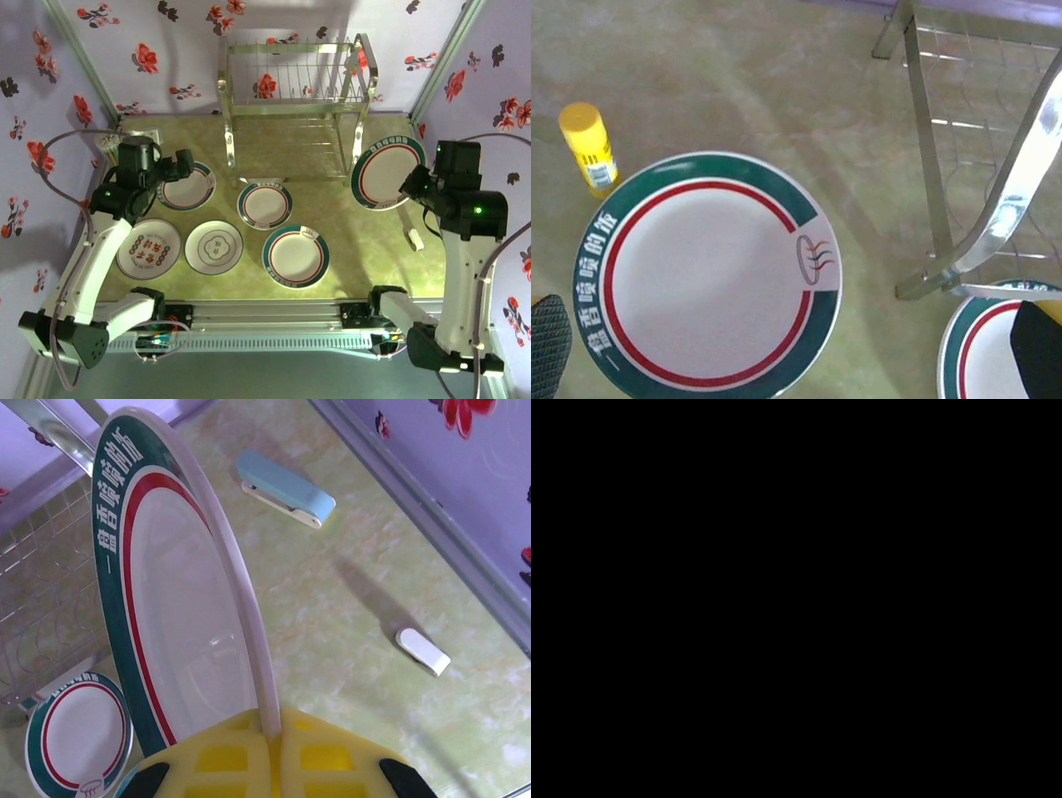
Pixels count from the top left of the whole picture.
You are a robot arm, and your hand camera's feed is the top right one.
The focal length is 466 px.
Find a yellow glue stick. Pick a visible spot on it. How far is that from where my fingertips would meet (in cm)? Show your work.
Where the fingertips would meet: pixel (792, 292), depth ≈ 9.5 cm
Yellow glue stick: pixel (589, 147), depth ≈ 31.8 cm
Ahead = object depth - fingertip depth = 31.8 - 9.5 = 22.3 cm
Right of the fingertips ≈ -13.6 cm
Down from the fingertips ≈ -3.0 cm
Straight-line distance = sqrt(ahead^2 + right^2 + down^2) = sqrt(22.3^2 + (-13.6)^2 + (-3.0)^2) = 26.3 cm
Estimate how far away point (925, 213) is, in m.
0.430
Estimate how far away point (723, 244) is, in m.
0.380
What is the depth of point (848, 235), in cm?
40.7
